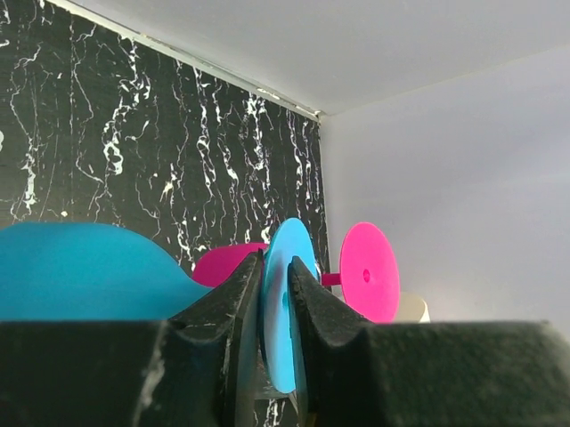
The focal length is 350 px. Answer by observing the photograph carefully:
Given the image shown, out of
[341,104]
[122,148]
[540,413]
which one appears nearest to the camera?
[540,413]

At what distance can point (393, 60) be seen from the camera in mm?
681

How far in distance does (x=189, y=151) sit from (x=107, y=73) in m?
0.155

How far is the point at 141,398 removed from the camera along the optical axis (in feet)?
0.103

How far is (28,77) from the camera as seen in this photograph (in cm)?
38.4

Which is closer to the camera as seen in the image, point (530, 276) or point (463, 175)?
point (530, 276)

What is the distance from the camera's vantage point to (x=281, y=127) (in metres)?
0.766

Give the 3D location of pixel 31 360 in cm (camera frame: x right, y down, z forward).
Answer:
(-2.2, 1.3, 3.1)

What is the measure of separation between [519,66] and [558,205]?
0.927 feet

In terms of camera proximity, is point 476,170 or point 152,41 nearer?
point 152,41

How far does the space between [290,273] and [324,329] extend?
0.166ft

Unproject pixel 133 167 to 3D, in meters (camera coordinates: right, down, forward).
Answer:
(-0.198, -0.066, 0.473)

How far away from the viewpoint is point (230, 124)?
63.5 cm

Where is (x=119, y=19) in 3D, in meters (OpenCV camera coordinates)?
(-0.221, -0.275, 0.480)

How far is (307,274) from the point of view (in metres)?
0.116

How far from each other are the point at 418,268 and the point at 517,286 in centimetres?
18.8

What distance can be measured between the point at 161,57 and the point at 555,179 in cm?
71.5

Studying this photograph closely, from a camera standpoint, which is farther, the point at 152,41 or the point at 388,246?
the point at 152,41

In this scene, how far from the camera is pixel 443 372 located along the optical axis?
1.19 inches

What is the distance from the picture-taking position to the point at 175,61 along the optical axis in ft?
1.806

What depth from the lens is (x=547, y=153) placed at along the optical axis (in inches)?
25.23

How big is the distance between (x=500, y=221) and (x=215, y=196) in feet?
1.821

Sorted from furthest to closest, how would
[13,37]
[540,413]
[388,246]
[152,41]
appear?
[152,41] > [13,37] > [388,246] > [540,413]
